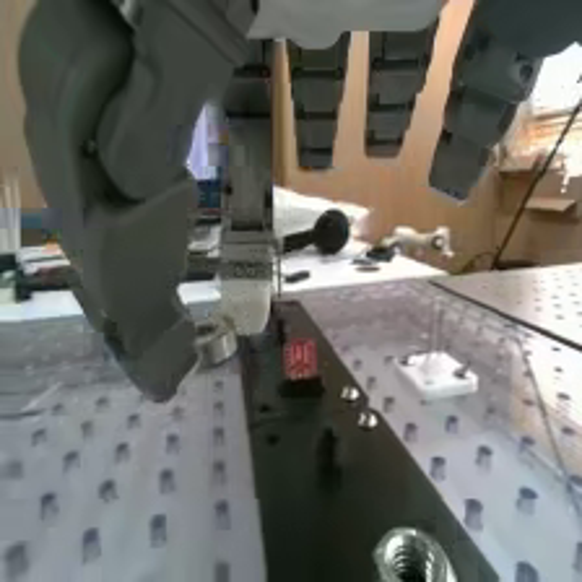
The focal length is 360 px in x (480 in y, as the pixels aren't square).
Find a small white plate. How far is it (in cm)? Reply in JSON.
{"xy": [437, 375], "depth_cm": 21.9}
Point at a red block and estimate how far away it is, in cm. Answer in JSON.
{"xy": [302, 359], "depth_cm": 21.3}
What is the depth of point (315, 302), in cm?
39.5
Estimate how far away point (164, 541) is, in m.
0.13
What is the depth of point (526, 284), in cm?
43.0
